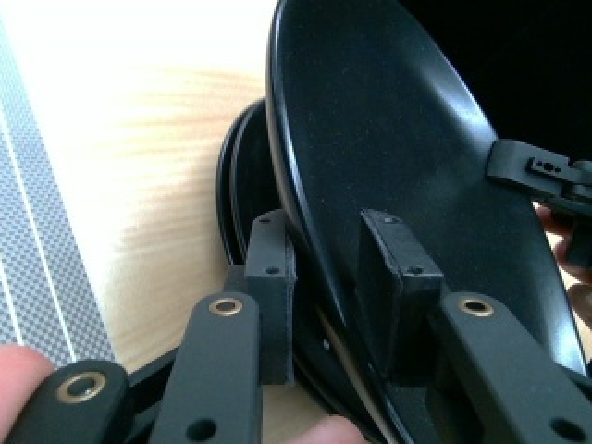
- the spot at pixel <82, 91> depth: 187 millimeters
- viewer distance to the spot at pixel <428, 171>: 211 millimeters
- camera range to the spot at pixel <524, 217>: 232 millimeters
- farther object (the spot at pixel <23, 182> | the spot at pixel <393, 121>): the spot at pixel <393, 121>
